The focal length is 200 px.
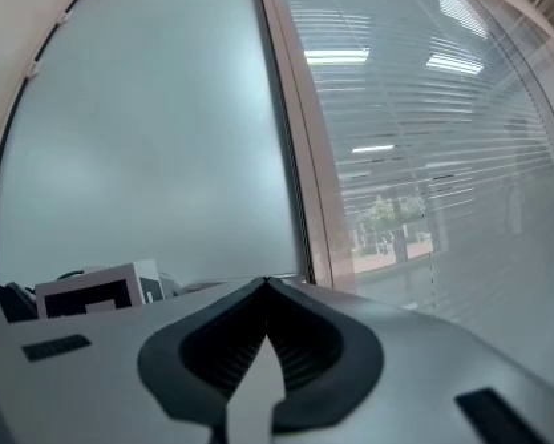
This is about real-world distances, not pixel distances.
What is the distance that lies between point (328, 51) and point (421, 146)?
28.3cm

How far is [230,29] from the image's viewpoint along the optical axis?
327mm

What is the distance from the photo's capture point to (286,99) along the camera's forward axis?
306mm

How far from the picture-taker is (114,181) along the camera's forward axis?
0.310m

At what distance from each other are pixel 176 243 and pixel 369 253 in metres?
0.314

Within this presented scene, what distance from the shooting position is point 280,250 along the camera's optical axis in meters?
0.316

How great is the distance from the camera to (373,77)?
1.090 ft

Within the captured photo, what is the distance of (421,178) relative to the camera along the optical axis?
0.327 metres

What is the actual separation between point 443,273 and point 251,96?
1.609ft

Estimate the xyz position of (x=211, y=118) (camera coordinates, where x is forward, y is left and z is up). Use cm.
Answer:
(32.0, 11.9, 18.3)

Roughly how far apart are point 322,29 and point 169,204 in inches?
20.09

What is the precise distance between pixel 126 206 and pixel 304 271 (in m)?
0.325

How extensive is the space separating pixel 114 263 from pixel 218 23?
0.576 metres

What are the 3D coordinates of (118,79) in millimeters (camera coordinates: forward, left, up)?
(315, 374, 316)

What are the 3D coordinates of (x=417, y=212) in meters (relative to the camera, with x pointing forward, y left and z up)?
(0.324, -0.253, 0.009)

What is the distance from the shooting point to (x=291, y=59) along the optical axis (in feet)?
1.025

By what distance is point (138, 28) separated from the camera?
31.9 centimetres

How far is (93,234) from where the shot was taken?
1.003 feet
